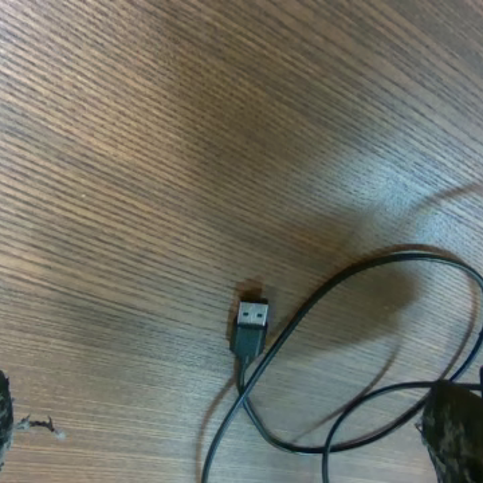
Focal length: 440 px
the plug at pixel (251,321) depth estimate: 19.4 cm.
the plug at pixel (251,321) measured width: 1.5 cm.
